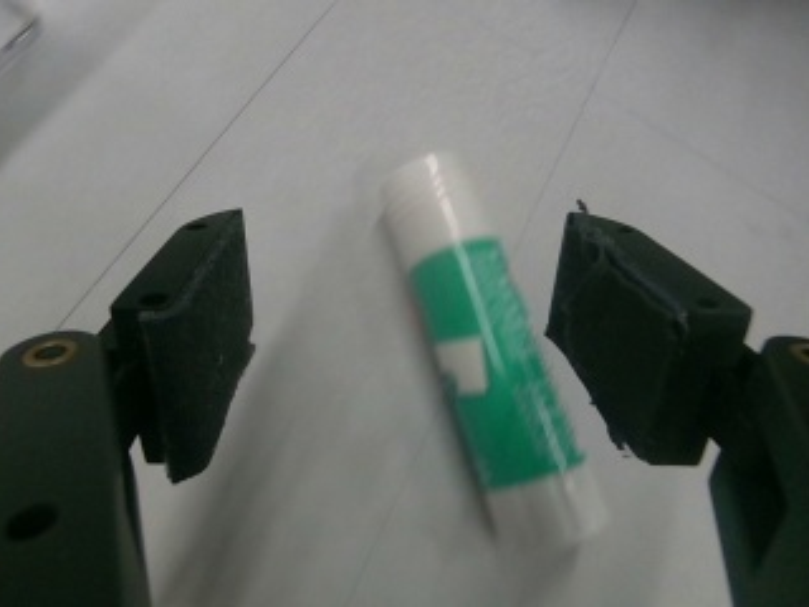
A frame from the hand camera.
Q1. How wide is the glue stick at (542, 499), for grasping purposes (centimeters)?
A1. 2.2 centimeters.

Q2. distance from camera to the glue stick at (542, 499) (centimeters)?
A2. 12.2 centimeters.

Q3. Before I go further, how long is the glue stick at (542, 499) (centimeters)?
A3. 9.9 centimeters.

